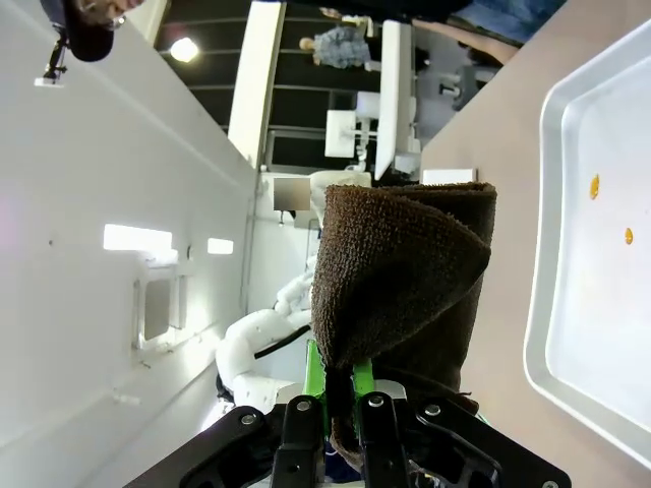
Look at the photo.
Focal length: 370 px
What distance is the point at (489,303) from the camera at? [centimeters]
The camera is 58.4 cm from the point at (489,303).
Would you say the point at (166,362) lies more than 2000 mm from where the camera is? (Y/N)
Y.
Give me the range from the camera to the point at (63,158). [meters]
The point at (63,158) sits about 1.701 m away.
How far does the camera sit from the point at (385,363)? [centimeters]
Close to 14.5 cm.
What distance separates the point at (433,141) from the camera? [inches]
Estimated at 40.1 in.
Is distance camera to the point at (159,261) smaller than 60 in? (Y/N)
N.
